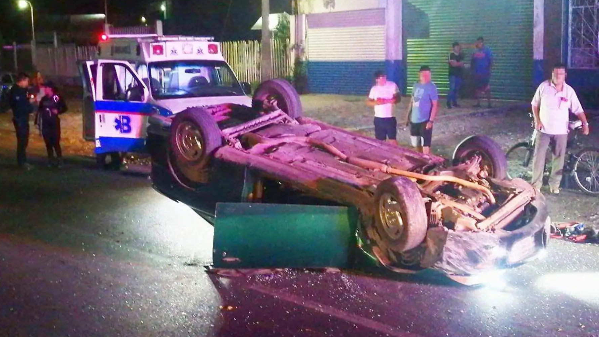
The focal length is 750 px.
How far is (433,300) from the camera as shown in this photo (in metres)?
6.06

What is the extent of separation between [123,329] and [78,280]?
1.36 metres

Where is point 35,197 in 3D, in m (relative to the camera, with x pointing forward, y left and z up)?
(10.36, 3.65, -0.40)

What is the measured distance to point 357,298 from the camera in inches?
242

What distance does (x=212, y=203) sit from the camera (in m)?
7.81

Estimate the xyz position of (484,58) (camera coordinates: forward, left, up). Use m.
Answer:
(18.42, -4.57, 2.71)

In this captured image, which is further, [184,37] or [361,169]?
[184,37]

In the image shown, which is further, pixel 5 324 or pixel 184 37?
pixel 184 37

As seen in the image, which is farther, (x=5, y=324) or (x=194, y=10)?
(x=194, y=10)

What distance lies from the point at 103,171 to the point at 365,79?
499 inches

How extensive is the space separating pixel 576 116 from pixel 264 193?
533cm

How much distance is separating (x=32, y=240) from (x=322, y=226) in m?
3.55

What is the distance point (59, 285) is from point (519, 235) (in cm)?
398

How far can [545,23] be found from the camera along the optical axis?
60.8 ft

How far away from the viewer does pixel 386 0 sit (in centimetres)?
2276

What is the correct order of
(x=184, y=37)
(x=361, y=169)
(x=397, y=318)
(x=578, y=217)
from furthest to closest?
(x=184, y=37), (x=578, y=217), (x=361, y=169), (x=397, y=318)

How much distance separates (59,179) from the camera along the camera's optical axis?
1181 centimetres

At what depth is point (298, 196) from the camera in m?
6.90

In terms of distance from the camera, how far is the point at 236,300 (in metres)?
6.16

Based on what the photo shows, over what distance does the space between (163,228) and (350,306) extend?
3.24 m

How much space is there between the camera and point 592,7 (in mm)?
17361

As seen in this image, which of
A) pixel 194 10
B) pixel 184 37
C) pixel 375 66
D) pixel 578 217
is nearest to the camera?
pixel 578 217

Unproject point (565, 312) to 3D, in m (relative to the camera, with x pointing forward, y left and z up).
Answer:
(5.75, -2.05, -1.11)
